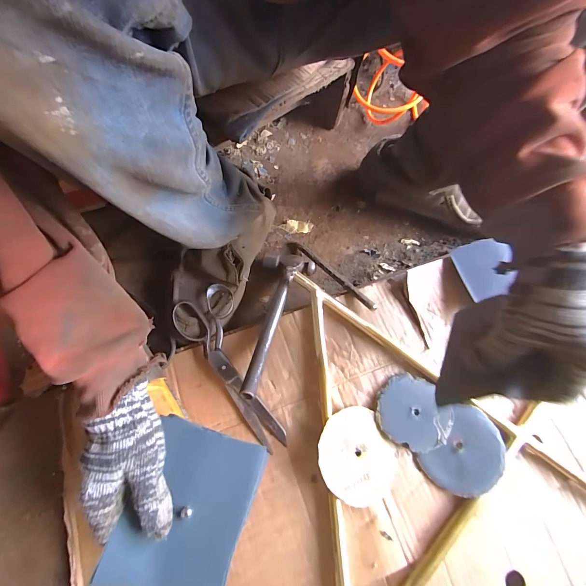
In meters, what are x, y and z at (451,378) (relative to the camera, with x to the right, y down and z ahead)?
(0.177, 0.095, 0.337)

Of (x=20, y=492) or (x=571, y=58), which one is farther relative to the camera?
(x=20, y=492)

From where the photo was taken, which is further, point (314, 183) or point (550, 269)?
point (314, 183)

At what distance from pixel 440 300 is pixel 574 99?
27.7 centimetres

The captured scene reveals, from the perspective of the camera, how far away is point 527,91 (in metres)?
0.231

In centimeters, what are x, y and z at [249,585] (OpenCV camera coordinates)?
(-5.0, 33.7, 34.8)

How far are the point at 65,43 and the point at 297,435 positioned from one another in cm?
41.5

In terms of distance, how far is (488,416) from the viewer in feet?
1.296

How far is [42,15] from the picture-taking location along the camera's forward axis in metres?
0.113

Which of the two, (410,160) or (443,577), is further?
(410,160)

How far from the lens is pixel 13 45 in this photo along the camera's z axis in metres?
0.117

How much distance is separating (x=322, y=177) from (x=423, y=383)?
0.418 m

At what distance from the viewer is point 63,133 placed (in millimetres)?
151

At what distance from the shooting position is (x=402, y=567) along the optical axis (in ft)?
1.141

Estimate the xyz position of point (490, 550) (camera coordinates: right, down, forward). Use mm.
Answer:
(236, 306, 360)

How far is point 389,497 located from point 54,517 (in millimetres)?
415

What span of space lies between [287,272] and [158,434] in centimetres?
28.5

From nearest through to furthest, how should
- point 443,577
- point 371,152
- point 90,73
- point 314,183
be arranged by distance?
point 90,73 → point 443,577 → point 371,152 → point 314,183

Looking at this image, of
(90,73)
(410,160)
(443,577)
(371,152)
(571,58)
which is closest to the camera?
(90,73)

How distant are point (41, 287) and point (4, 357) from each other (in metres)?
0.318

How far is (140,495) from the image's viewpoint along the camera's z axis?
0.898 feet

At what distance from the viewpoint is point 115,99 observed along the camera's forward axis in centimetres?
16.4

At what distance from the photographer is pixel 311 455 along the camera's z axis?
39.3 centimetres
